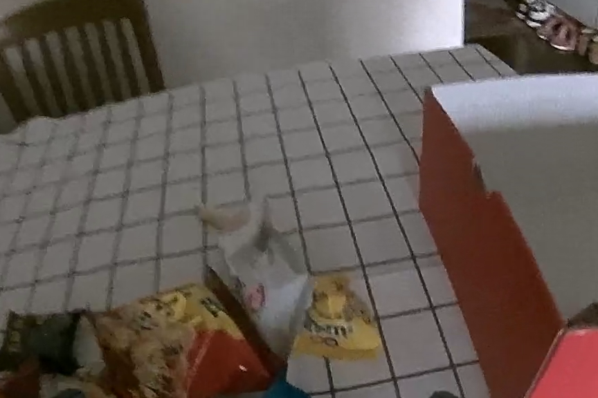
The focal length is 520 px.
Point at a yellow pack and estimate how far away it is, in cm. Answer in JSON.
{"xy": [336, 323], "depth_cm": 30.2}
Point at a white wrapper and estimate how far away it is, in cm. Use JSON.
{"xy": [270, 268], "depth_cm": 32.1}
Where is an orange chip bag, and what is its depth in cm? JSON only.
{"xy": [174, 351], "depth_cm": 27.1}
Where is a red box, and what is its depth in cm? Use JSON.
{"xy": [492, 254], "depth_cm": 25.6}
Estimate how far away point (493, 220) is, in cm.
24.8
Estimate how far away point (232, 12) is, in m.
1.10
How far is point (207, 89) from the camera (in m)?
0.58
